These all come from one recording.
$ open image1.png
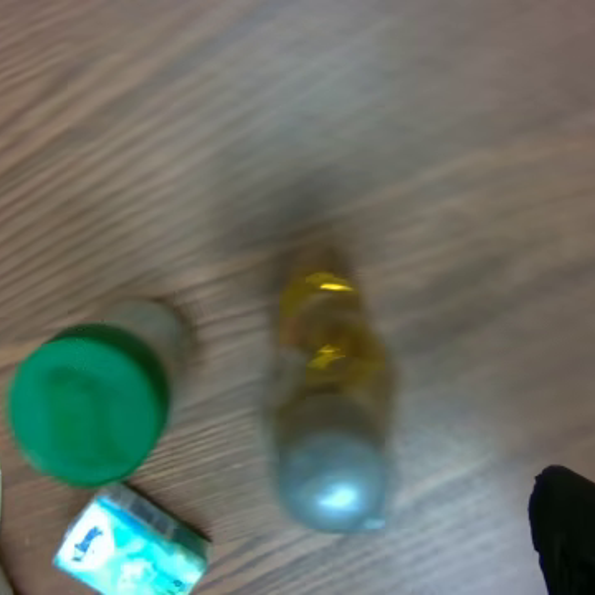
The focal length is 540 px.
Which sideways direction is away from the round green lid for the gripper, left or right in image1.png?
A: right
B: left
A
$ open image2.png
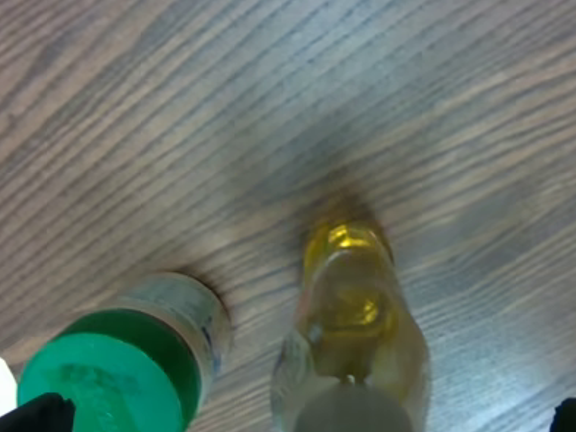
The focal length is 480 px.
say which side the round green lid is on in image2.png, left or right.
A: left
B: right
A
